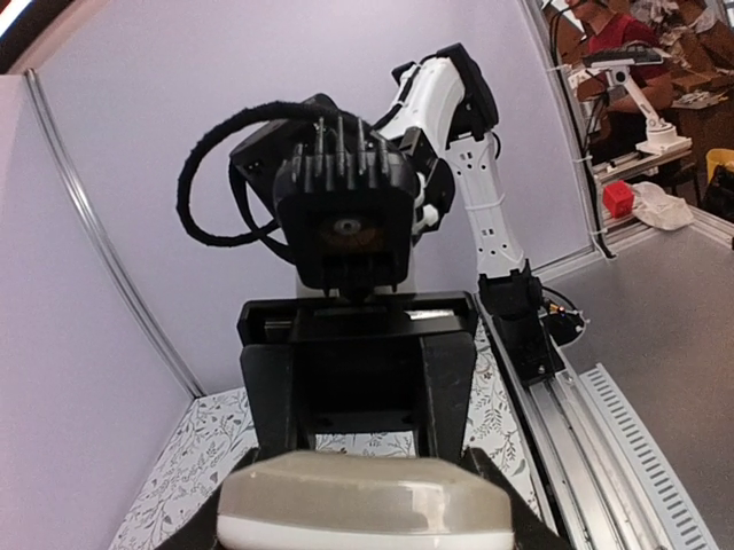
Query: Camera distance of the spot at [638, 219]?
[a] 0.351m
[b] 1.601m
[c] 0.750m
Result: c
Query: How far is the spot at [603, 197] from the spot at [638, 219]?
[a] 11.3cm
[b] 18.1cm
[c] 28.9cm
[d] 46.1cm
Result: a
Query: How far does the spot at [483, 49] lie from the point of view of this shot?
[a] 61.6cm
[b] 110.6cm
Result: a
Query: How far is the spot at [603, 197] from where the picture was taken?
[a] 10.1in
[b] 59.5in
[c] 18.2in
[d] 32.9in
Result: d
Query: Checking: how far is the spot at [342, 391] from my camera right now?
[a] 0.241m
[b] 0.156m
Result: b
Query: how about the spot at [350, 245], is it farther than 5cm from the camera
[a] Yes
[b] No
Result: a
